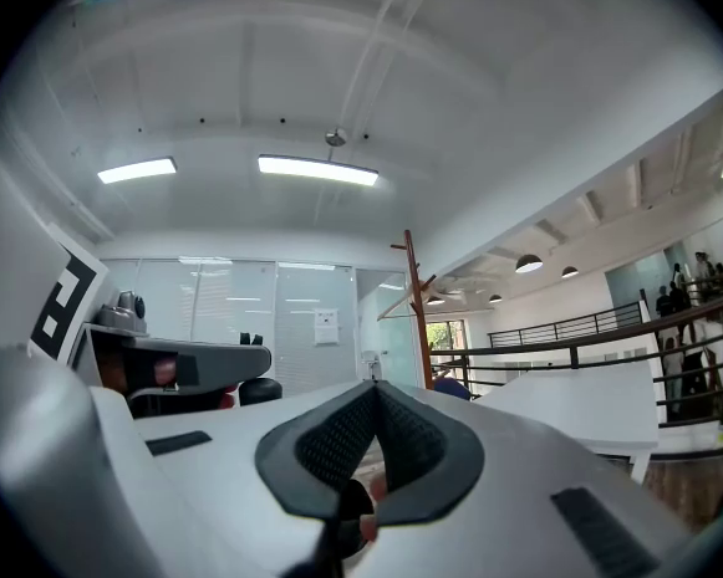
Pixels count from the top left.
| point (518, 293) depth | 4.9 m. |
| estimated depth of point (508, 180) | 1.5 m. |
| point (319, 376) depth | 2.3 m. |
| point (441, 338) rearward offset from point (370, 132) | 4.0 m. |
